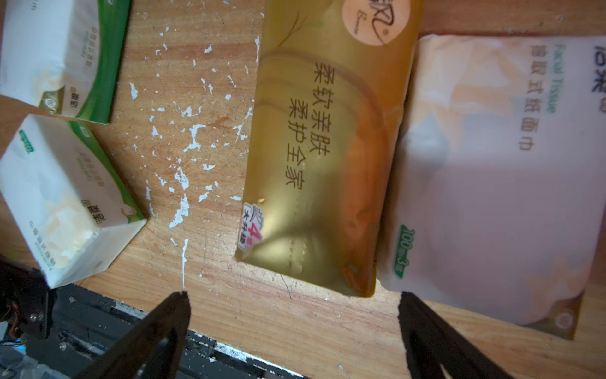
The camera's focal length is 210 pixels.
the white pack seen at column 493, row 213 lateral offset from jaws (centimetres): 10 to the right
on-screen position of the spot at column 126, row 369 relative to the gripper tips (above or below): below
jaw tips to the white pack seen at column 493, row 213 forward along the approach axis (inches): 1
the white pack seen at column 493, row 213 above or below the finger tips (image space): above
